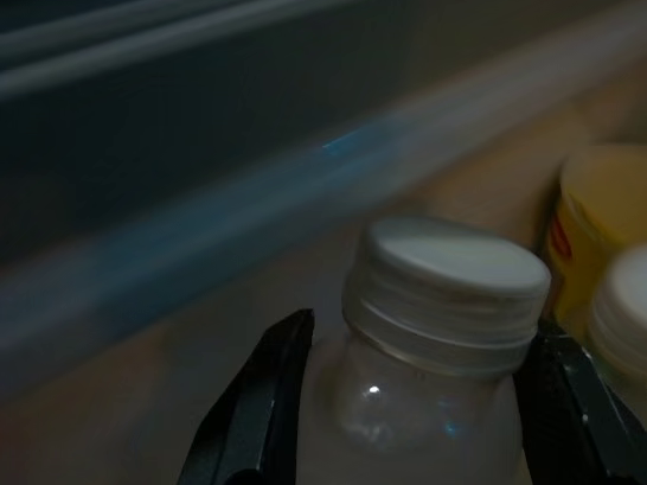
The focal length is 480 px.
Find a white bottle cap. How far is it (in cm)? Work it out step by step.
Position in the image: (446, 295)
Opposite edges: (351, 268), (536, 325)
Apparent size = sqrt((536 - 351)^2 + (325 - 268)^2) = 194 px
Real size: about 3.3 cm
Depth = focal length * real size / apparent size = 480 * 3.3 / 194 = 8.2 cm
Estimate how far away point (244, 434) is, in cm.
6.9
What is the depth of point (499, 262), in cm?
8.0
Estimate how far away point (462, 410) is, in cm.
8.8
